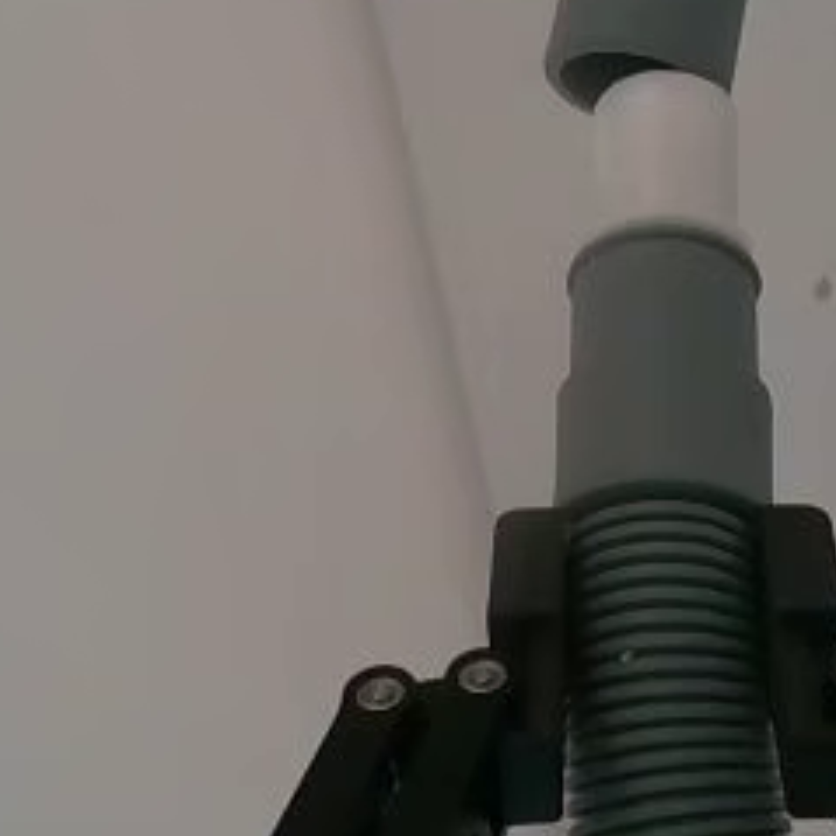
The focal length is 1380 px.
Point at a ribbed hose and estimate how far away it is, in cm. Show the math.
Pixel: (669, 708)
Edge pixels: (579, 676), (761, 666)
Size in pixels = √((761 − 579)² + (676 − 666)²) = 182 px
True size ≈ 2.0 cm
Distance from the camera = focal length × true size ÷ size in pixels = 1380 × 2.0 ÷ 182 = 15.2 cm
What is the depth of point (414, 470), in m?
0.434
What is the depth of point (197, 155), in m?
0.484
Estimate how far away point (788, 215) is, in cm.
32.7
